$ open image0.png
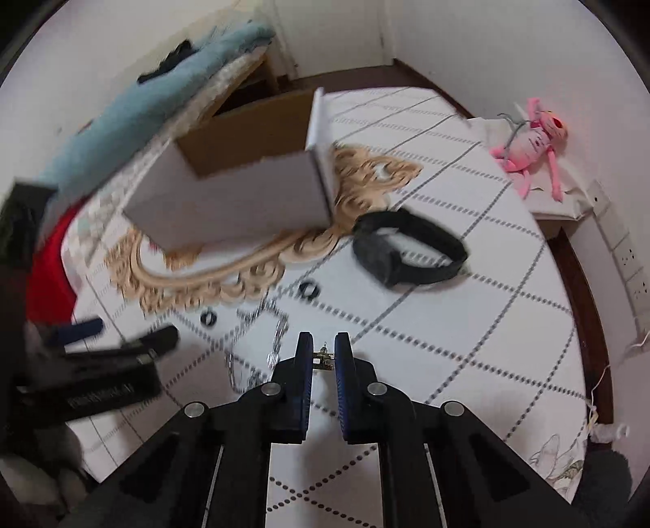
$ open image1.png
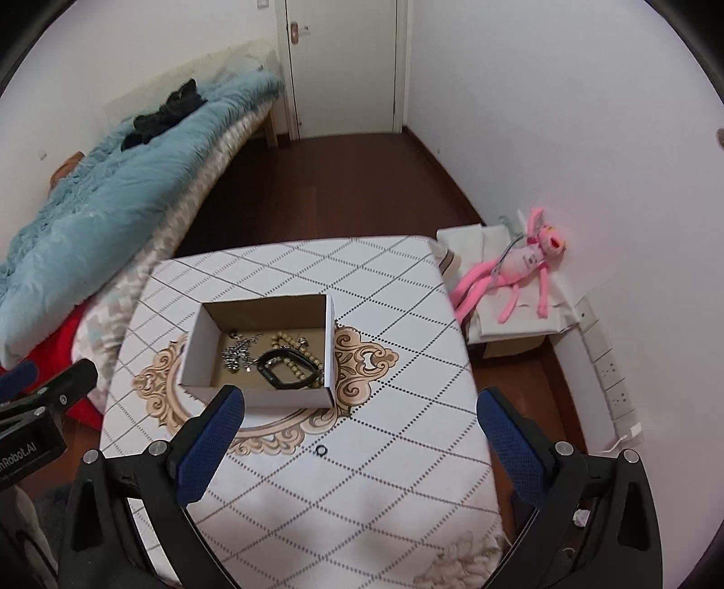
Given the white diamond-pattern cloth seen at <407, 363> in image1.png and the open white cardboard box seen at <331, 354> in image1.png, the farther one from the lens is the white diamond-pattern cloth.
